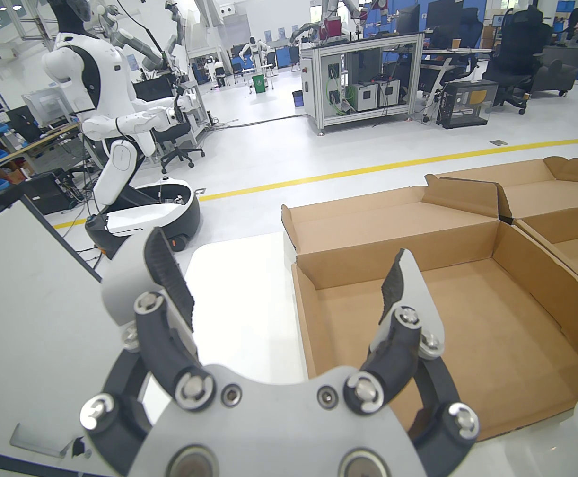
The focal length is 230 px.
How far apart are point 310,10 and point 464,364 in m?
6.90

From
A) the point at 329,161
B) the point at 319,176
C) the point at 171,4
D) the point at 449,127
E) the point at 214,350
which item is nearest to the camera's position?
the point at 214,350

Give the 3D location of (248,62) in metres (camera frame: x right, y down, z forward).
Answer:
(-1.057, -4.563, 5.667)

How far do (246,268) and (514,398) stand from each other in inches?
15.51

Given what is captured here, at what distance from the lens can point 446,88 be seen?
2.33 m

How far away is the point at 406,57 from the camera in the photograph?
2672 mm

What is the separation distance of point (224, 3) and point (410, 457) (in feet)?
23.98

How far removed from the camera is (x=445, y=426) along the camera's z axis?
0.189ft

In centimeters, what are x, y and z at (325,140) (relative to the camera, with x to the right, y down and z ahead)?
(42.0, -113.5, 263.5)

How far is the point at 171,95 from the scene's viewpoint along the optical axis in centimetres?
255.3

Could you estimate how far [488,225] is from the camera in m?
0.33

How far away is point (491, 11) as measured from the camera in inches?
139.23

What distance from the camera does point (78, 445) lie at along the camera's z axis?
0.30 m

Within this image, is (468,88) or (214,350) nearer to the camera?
(214,350)

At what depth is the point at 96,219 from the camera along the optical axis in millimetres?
1380

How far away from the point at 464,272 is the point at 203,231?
1.64 m

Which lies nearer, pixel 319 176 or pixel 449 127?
pixel 319 176

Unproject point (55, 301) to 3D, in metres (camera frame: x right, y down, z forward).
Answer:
(-0.449, 0.122, 0.391)

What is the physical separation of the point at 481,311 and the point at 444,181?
27.2cm

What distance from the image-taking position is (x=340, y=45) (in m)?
2.27

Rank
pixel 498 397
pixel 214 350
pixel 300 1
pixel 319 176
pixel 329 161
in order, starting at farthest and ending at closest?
pixel 300 1 → pixel 329 161 → pixel 319 176 → pixel 214 350 → pixel 498 397

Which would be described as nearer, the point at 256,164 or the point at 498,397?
the point at 498,397

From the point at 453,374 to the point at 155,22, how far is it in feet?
19.17
